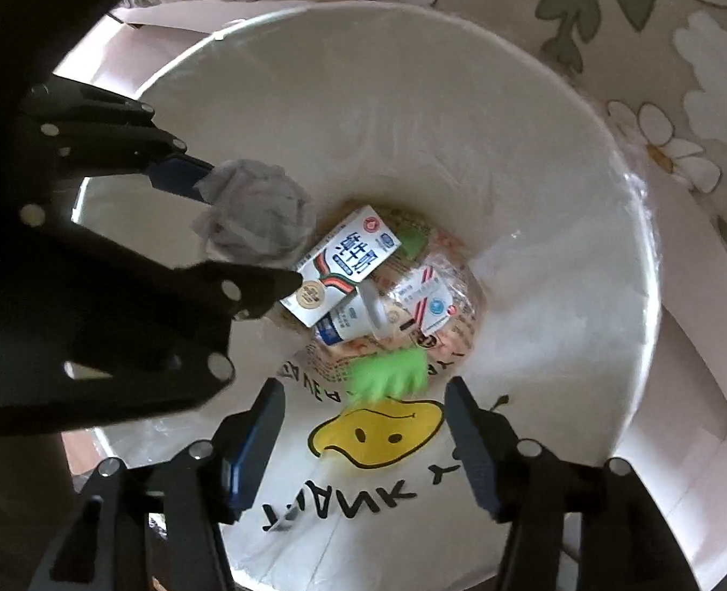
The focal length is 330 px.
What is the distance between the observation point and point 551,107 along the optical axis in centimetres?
7.7

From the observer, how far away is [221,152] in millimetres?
173

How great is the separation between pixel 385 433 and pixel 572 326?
164 mm

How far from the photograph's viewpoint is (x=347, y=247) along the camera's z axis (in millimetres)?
302

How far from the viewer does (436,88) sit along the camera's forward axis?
0.364 ft

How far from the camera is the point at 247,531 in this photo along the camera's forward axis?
13.0 cm

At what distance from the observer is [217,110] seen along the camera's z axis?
0.457 feet

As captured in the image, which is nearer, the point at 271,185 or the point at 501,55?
the point at 501,55

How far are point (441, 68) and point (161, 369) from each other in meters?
0.128

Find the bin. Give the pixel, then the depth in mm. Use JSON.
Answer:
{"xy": [631, 254], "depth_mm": 71}

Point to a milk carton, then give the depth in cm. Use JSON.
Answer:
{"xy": [343, 270], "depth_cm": 30.7}

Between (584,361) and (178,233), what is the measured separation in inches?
8.85

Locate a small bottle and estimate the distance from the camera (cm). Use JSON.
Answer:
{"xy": [351, 318], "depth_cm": 32.5}

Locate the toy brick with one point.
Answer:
[387,373]

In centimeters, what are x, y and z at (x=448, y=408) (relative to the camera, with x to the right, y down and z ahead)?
(3.0, 4.0, 11.1)

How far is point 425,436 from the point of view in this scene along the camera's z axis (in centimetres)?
21.2

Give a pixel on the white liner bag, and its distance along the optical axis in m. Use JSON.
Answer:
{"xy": [544, 211], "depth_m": 0.115}

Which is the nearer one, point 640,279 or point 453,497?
point 640,279

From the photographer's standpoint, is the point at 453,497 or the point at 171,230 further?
the point at 171,230

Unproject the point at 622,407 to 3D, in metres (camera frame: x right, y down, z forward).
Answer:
(0.074, 0.031, 0.068)

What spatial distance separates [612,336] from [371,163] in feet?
0.644

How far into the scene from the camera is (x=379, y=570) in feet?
0.356
